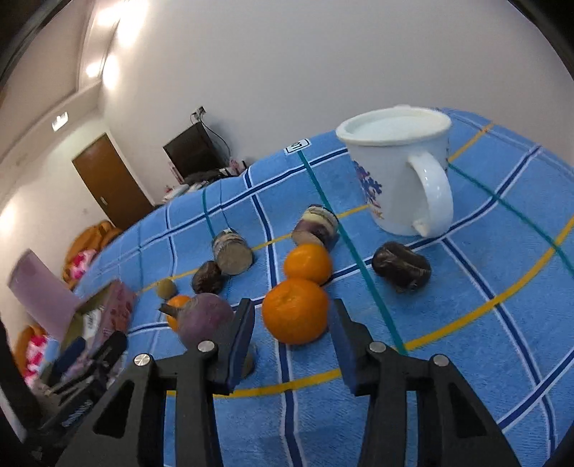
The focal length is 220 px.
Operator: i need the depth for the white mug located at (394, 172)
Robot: Approx. 13.7 centimeters
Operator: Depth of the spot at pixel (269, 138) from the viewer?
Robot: Approx. 133.5 centimeters
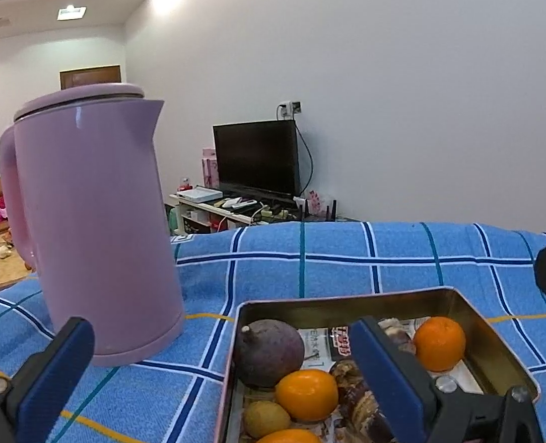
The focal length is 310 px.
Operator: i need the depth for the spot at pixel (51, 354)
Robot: Approx. 6.6 centimeters
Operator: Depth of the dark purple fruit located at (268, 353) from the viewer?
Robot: Approx. 18.7 centimeters
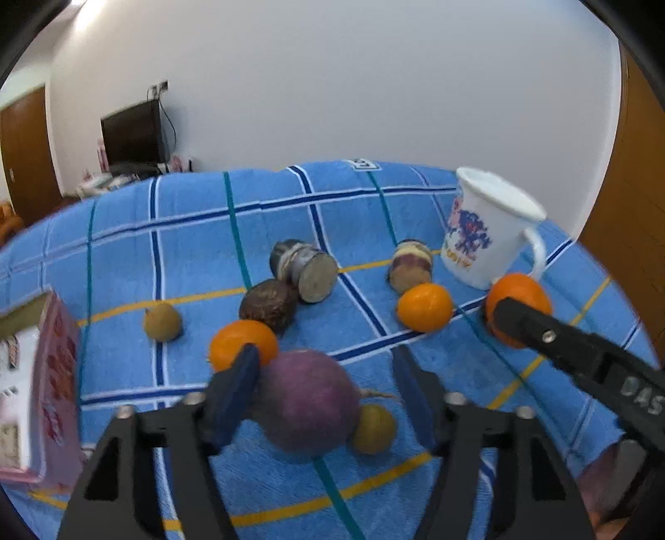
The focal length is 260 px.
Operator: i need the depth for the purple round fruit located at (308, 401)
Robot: Approx. 9.3 centimeters
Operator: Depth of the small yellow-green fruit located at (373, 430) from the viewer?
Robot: Approx. 10.7 centimeters
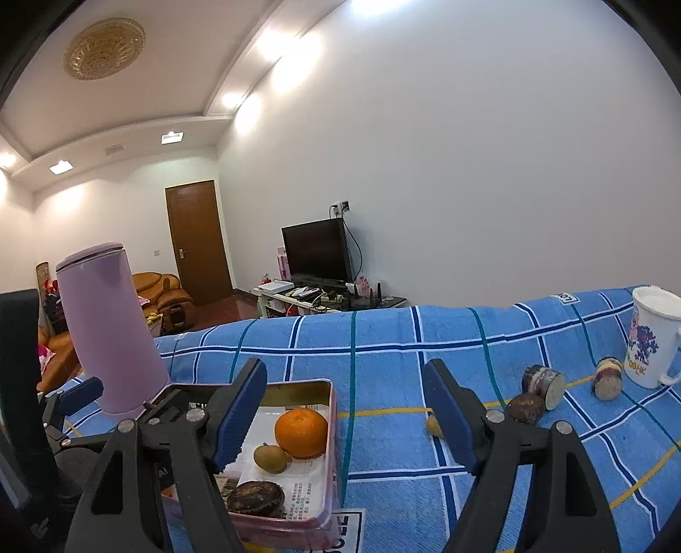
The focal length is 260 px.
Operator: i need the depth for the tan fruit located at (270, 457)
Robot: Approx. 17.3 centimeters
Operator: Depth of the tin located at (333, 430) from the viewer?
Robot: Approx. 17.4 centimeters
